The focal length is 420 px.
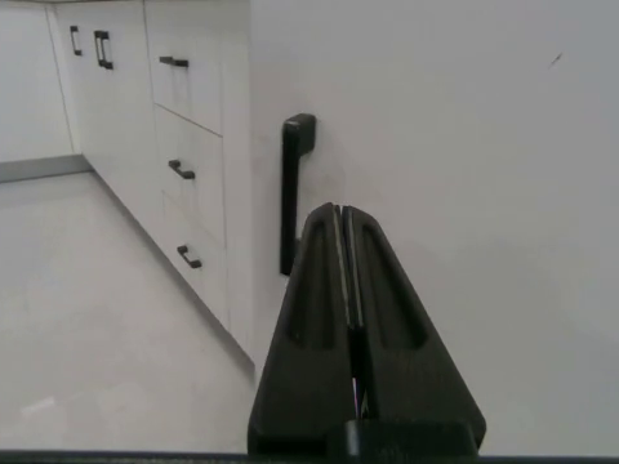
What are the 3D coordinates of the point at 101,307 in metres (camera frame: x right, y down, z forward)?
(-0.592, 0.215, 1.191)

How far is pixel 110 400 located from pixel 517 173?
91.5 cm

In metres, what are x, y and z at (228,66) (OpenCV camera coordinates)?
(-0.125, -0.258, 0.651)

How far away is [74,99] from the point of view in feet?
6.36

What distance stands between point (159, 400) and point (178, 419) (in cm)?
7.3

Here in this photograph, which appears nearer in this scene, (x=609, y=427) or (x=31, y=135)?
(x=609, y=427)

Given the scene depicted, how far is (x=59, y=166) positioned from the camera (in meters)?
2.09

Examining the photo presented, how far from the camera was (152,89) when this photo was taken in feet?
3.37

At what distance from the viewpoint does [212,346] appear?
1.06 metres

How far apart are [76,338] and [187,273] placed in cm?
33.0

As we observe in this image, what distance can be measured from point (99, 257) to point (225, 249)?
0.87m

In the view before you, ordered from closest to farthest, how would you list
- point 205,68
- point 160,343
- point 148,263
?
point 205,68 → point 160,343 → point 148,263

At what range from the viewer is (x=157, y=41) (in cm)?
93.3

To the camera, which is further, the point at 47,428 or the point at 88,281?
the point at 88,281

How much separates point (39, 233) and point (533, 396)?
1755 millimetres

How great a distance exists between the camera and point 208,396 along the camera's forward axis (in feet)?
2.99

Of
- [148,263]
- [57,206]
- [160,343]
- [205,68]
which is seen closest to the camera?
[205,68]

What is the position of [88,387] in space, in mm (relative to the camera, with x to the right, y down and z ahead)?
(-486, 342, 919)

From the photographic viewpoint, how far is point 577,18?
25.3 centimetres

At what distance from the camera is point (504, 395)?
33.8cm

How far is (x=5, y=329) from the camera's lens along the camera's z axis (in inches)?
42.77

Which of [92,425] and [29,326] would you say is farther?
[29,326]

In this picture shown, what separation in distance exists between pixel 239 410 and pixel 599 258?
30.97 inches
